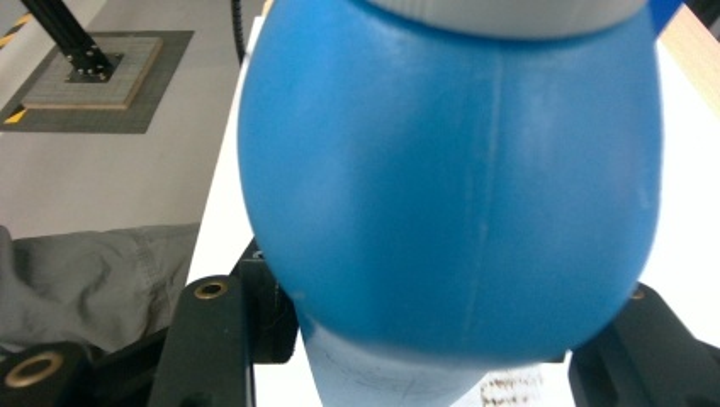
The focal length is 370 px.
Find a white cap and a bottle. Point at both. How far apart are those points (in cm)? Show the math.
White cap: at (506, 19), depth ≈ 4.2 cm
Bottle: at (450, 139), depth ≈ 4.4 cm
Gap across the image ≈ 1.5 cm
Depth gap = 4.4 − 4.2 = 0.2 cm
Total distance = √(gap across the image² + depth gap²) = √(1.5² + 0.2²) = 1.5 cm
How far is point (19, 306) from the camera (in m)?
0.361
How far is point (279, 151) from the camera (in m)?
0.053
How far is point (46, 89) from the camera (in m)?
1.424
